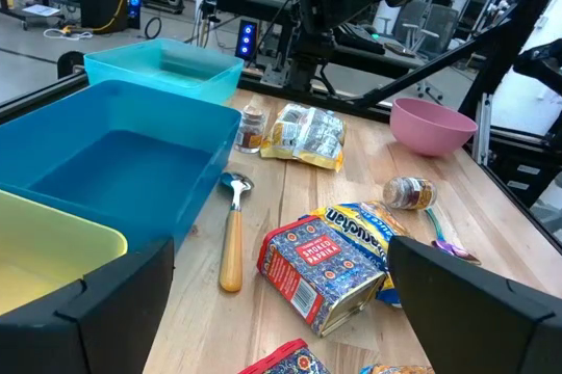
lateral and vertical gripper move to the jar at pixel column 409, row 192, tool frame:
Right 0.18 meters and down 0.09 meters
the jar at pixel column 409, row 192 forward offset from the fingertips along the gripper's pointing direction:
0.30 meters
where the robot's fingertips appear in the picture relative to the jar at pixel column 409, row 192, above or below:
Below
